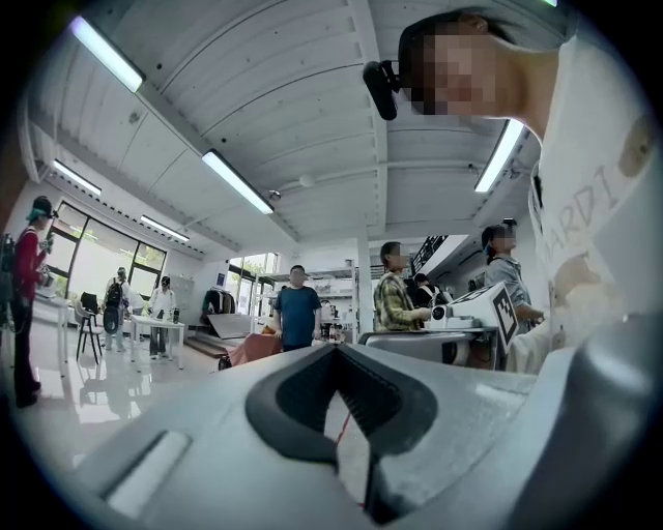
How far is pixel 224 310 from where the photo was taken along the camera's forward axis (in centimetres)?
453.9

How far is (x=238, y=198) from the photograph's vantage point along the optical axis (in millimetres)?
2220

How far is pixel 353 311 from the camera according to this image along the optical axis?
7.575 ft

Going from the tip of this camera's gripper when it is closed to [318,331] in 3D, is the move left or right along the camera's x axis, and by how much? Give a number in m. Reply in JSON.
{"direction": "left", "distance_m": 0.195}

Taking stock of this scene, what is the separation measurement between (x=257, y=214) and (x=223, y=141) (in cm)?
149.9

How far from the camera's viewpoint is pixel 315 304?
73.17 inches

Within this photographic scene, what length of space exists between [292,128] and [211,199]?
189.2 centimetres

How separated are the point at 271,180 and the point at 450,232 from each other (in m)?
3.250

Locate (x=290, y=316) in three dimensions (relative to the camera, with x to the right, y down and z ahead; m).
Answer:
(-0.519, 0.588, 1.740)

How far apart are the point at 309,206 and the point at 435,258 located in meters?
4.099

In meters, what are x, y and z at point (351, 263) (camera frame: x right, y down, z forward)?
(0.267, -0.041, 2.487)

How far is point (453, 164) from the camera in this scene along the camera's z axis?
4.774ft

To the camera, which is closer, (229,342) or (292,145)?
(292,145)

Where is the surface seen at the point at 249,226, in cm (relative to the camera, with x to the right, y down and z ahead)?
(-183.9, -85.6, 305.2)

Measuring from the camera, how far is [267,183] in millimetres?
2007

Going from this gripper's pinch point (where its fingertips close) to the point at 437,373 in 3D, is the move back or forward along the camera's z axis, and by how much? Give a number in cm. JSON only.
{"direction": "back", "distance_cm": 4.2}

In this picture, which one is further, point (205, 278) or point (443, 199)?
point (205, 278)

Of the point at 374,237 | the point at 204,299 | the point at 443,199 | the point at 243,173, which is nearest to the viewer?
the point at 243,173

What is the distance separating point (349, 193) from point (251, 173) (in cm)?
143.4

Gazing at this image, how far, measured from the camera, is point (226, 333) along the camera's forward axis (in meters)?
3.579

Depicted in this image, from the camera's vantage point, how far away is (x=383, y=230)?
2867 millimetres

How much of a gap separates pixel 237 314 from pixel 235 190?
428.9 centimetres

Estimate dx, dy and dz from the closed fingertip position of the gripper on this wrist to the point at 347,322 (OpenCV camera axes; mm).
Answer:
(177, 786, 2126)

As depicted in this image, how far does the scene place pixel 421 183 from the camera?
6.340ft

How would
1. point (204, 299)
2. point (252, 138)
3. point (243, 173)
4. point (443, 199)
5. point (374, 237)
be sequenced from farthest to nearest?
point (204, 299), point (374, 237), point (443, 199), point (243, 173), point (252, 138)

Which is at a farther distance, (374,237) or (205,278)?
(205,278)

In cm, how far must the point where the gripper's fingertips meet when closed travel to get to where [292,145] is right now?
202.4
